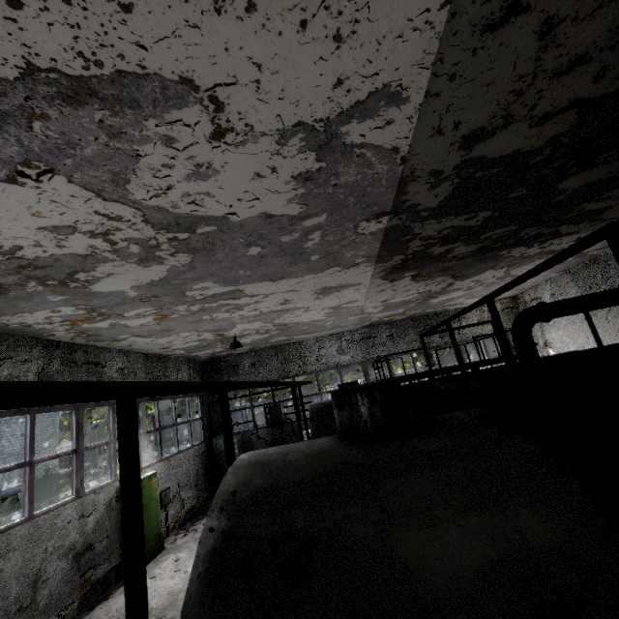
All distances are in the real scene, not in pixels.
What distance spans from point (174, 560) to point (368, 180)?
12.0 m

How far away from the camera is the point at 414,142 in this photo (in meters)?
3.85

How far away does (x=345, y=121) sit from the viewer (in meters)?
3.32

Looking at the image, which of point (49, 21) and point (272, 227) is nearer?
point (49, 21)

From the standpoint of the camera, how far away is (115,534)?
9.27m

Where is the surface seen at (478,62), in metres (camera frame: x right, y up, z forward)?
(1.61, 2.36, 2.96)

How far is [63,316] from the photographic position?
7.11m

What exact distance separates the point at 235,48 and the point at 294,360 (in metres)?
16.0

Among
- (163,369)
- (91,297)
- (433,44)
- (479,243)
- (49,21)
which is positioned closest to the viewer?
(49,21)

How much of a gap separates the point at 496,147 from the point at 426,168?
95 centimetres

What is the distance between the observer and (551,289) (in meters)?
14.4

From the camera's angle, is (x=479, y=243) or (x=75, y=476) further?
(x=75, y=476)

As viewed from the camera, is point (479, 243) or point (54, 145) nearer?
point (54, 145)

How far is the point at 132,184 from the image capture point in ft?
11.8

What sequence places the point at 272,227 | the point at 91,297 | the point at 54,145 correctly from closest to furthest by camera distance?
the point at 54,145
the point at 272,227
the point at 91,297

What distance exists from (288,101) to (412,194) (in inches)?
109

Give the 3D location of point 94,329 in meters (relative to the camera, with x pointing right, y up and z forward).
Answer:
(-5.86, -0.54, 8.43)

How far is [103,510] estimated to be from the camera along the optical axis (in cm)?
902

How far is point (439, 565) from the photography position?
1680 mm

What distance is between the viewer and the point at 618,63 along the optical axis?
129 inches

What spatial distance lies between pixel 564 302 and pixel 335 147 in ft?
35.1

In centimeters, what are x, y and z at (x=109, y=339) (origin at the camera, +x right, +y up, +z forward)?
(-629, -96, 975)

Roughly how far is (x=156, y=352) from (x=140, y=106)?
11.9 meters
